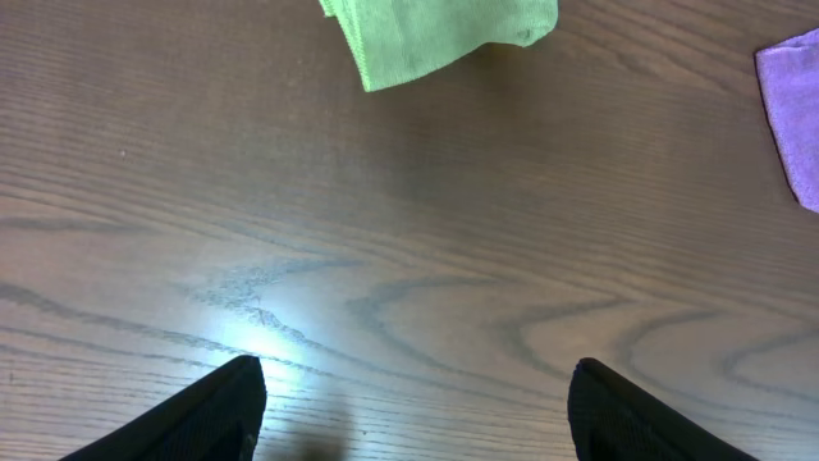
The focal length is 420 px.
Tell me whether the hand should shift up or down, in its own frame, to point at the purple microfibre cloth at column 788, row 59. Up
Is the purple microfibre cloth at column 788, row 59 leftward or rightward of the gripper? Right
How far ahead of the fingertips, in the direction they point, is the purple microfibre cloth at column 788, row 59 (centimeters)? 29.1 centimeters
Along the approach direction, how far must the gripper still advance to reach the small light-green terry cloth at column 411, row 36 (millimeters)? 252 millimeters
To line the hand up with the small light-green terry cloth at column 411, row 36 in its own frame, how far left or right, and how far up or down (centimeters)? 0.1 centimeters to the left, then 6.7 centimeters up
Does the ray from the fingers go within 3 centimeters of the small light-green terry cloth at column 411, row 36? No
